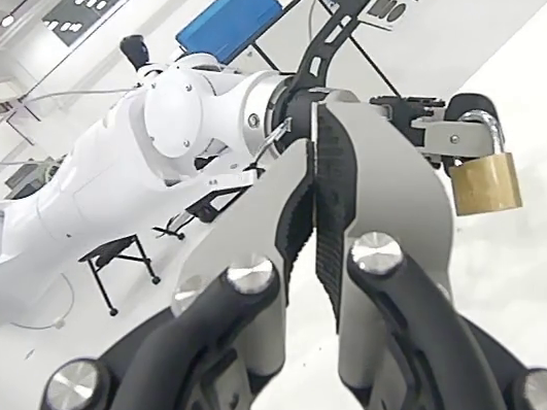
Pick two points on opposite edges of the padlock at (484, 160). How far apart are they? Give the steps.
True span ≈ 3.4 cm
Opposite edges: (452, 167), (510, 155)
Apparent span = √((510 - 452)² + (167 - 155)²) = 59 px
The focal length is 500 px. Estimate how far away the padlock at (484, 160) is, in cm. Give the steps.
Depth = focal length × true span / apparent span = 500 × 3.4 / 59 = 28.8 cm
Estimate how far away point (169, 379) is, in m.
0.07
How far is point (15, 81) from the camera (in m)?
5.86
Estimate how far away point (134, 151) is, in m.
0.42
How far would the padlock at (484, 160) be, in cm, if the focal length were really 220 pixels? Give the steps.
Depth = focal length × true span / apparent span = 220 × 3.4 / 59 = 12.7 cm
